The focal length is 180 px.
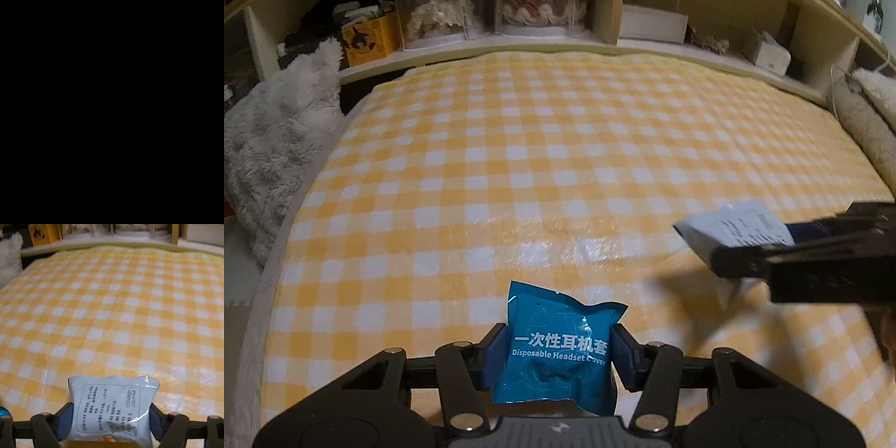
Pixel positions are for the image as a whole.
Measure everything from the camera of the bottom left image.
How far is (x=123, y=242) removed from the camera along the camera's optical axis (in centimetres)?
47.9

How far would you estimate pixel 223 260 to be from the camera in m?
0.395

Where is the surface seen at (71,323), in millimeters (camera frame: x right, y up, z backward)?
(-62, 19, -278)

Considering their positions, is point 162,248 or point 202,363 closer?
point 202,363

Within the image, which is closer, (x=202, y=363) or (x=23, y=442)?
(x=23, y=442)

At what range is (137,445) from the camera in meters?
0.154

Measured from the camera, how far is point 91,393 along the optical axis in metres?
0.130

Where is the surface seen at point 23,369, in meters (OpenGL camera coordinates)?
(-0.121, -0.044, -0.228)

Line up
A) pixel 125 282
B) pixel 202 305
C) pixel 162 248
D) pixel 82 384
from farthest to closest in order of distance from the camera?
pixel 162 248, pixel 125 282, pixel 202 305, pixel 82 384

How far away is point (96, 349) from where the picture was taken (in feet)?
0.791

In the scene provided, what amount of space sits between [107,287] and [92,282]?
0.124ft

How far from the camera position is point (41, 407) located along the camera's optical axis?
0.191m

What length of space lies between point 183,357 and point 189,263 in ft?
0.909

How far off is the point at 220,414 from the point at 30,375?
244 millimetres

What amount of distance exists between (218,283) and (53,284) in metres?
0.347

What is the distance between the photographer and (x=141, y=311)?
285 mm

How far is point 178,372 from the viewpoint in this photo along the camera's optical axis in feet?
0.689
